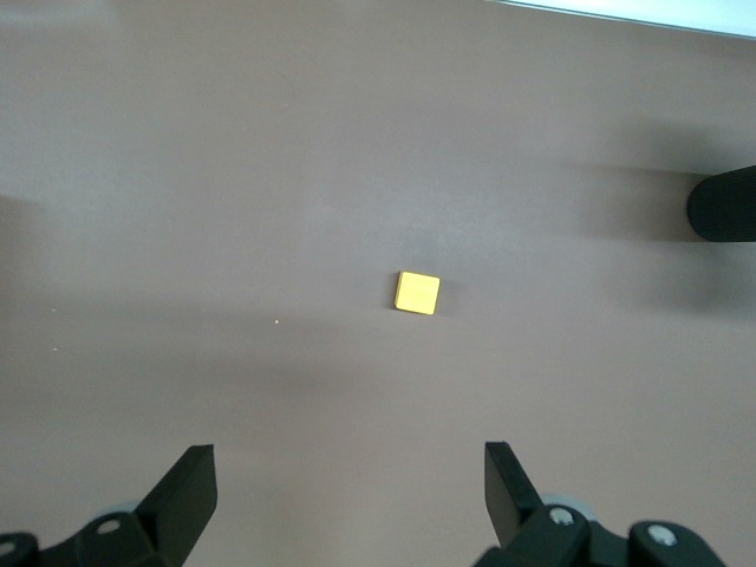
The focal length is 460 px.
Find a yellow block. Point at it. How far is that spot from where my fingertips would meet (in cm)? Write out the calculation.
Where the fingertips would meet: at (350, 451), depth ≈ 16.4 cm
Yellow block: at (416, 289), depth ≈ 60.8 cm
Ahead = object depth − fingertip depth = 60.8 − 16.4 = 44.4 cm
Right of the fingertips ≈ 5.8 cm
Down from the fingertips ≈ -5.4 cm
Total distance = √(ahead² + right² + down²) = √(44.4² + 5.8² + (-5.4)²) = 45.1 cm
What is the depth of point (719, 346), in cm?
65.8
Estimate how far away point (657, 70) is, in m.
0.64
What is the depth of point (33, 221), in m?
0.63
